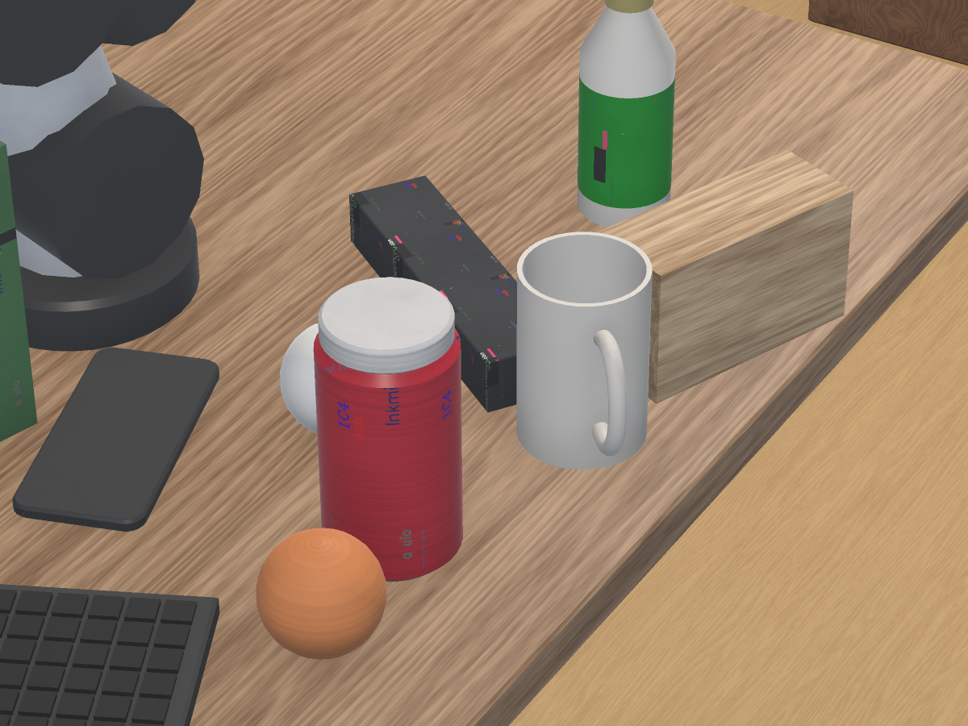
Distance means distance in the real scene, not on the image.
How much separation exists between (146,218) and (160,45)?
34.2 centimetres

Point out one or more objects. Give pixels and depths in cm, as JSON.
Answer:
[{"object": "ball", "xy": [321, 593], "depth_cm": 151.1}, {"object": "box", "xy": [452, 264], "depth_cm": 178.8}]

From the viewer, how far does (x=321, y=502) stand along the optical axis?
5.261ft

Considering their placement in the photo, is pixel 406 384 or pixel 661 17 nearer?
pixel 406 384

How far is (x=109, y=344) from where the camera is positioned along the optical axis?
1776 millimetres

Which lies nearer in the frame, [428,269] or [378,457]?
[378,457]

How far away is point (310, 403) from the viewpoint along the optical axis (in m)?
1.671

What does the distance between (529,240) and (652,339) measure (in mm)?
186

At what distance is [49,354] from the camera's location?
177.6cm

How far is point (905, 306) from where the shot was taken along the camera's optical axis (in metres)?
3.121

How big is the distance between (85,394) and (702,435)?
1.154ft

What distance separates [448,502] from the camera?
1.586 m

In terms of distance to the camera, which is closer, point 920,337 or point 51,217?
point 51,217

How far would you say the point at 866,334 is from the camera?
3.081 metres

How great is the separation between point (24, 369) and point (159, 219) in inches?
5.27

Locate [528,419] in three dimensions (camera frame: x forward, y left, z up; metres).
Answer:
(1.682, -0.025, -0.031)

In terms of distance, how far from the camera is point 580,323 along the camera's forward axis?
1626mm

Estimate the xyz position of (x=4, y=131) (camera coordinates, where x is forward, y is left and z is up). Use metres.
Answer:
(1.716, 0.272, 0.131)
